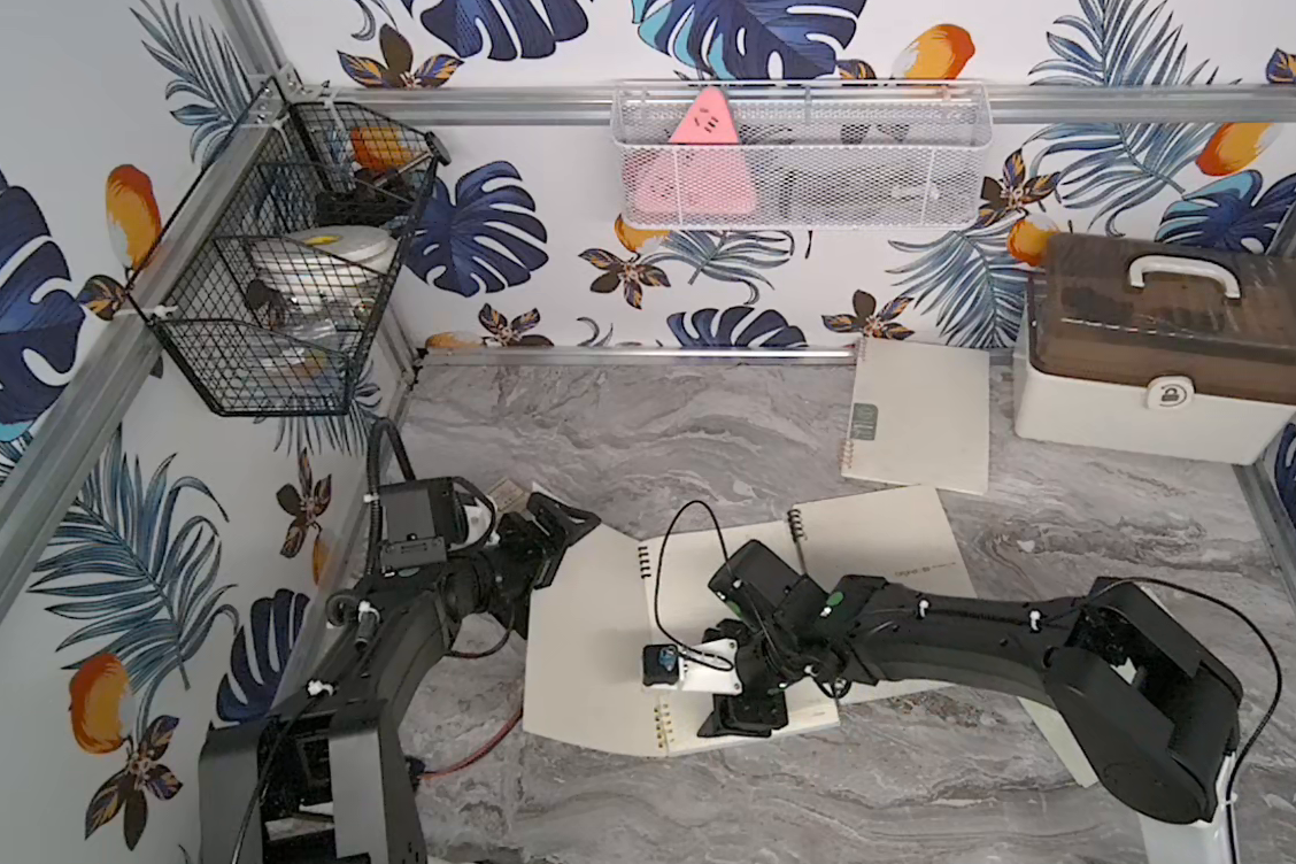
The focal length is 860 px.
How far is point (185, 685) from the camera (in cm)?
81.2
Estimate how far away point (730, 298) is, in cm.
120.7
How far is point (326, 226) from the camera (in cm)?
91.7
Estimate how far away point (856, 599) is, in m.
0.681
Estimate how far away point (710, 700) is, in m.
0.807
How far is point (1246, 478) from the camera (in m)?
1.124
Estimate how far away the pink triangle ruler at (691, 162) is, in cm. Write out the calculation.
Actual span ≈ 11.4 cm
Edge pixels: (691, 106), (691, 217)
Apparent span = 217 − 106 = 111 px
Depth = focal length × actual span ÷ apparent span = 860 × 11.4 ÷ 111 = 88.3 cm
